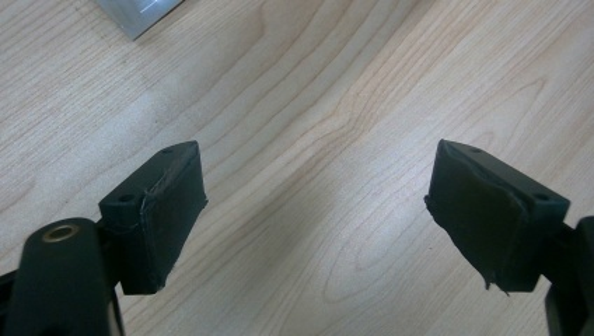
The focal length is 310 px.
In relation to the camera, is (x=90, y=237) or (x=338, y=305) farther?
(x=338, y=305)

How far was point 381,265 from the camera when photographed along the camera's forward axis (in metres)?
0.148

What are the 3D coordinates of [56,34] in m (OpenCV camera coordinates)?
(-0.113, -0.063, 0.141)

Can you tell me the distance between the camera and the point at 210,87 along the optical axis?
0.485ft

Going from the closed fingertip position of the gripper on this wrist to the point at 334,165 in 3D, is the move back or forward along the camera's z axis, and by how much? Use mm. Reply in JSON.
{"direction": "forward", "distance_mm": 44}

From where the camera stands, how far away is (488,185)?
0.247ft

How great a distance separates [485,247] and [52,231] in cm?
10.4

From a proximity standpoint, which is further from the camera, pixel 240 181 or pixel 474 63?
pixel 474 63

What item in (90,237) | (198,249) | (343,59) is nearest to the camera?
(90,237)

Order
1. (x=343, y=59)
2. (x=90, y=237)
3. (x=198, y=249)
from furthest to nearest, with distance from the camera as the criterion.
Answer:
(x=343, y=59) → (x=198, y=249) → (x=90, y=237)

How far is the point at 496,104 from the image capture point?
0.550 ft

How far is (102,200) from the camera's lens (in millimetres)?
69

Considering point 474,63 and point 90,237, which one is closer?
point 90,237

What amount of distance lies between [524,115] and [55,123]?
24.0 centimetres

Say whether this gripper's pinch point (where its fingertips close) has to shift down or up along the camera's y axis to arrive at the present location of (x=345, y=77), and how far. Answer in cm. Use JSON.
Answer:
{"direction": "up", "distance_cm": 4.2}

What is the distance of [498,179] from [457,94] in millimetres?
107

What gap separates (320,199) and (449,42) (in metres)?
0.114

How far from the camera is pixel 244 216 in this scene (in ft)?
0.468

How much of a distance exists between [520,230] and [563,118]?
0.153 metres

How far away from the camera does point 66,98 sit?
138 mm

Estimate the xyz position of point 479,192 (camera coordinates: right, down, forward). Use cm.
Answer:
(4.7, 0.6, 7.8)

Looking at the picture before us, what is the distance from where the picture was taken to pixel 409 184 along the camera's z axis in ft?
0.509

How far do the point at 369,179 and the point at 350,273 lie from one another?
0.153ft

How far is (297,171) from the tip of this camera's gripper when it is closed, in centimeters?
4.2

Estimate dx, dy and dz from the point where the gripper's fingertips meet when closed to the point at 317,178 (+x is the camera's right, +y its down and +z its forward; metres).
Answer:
(0.005, 0.010, 0.042)

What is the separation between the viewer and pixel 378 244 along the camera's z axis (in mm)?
149

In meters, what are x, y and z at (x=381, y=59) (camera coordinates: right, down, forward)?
(0.045, -0.058, 0.162)
